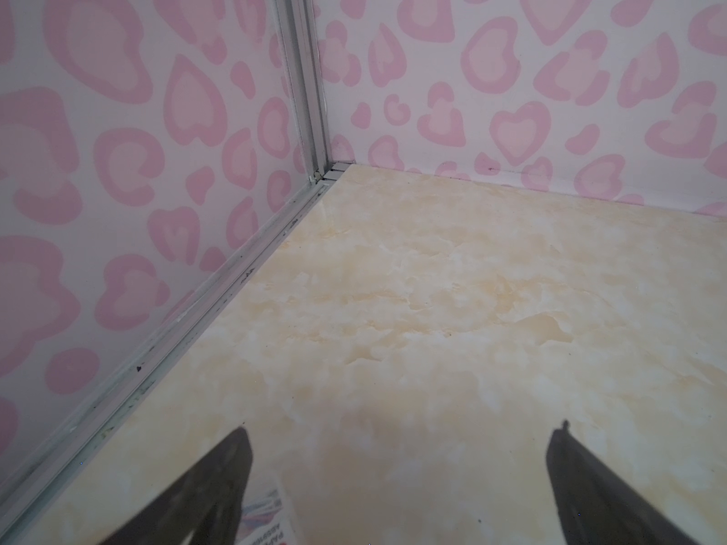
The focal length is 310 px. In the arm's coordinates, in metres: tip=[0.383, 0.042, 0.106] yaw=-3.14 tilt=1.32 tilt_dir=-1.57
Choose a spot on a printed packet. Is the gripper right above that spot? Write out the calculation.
Printed packet: pixel (265, 518)
Where the gripper would land: (393, 528)
Gap right in the picture ≈ -0.060 m
Gap up in the picture ≈ -0.001 m
Picture right, in the arm's axes = (cos(yaw), sin(yaw)) = (cos(-3.14), sin(-3.14)) = (-1.000, -0.002)
Picture up, in the arm's axes = (-sin(yaw), cos(yaw)) = (0.002, -1.000)
Move = gap right × picture right + gap up × picture up = -0.060 × (-1.000, -0.002) + (-0.001) × (0.002, -1.000) = (0.060, 0.001) m
Goal = tip + move = (0.383, 0.042) + (0.060, 0.001) = (0.443, 0.043) m
Length of the move = √(0.060² + 0.001²) = 0.060 m
Lined up (within 0.02 m)? 0.060 ≥ 0.02, so no
